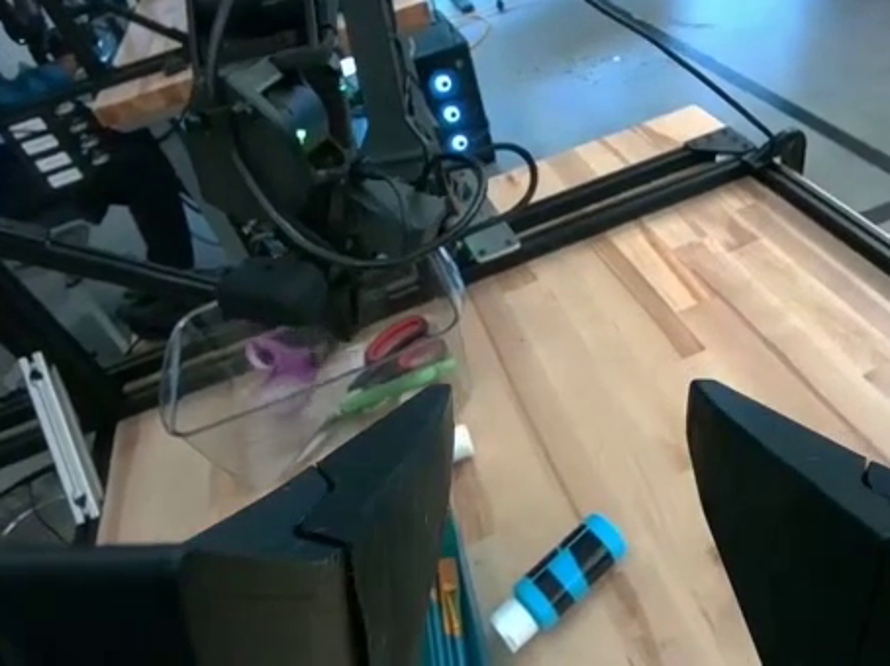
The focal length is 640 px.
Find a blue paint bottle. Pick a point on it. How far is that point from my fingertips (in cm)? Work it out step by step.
Where the fingertips would meet: pixel (586, 416), depth ≈ 10.9 cm
Blue paint bottle: pixel (555, 584), depth ≈ 40.1 cm
Forward = object depth - fingertip depth = 40.1 - 10.9 = 29.2 cm
Right of the fingertips ≈ 0.9 cm
Down from the fingertips ≈ 15.6 cm
Straight-line distance = √(forward² + right² + down²) = √(29.2² + 0.9² + 15.6²) = 33.1 cm
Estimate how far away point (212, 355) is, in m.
0.577
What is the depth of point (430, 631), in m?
0.413
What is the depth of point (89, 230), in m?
1.659
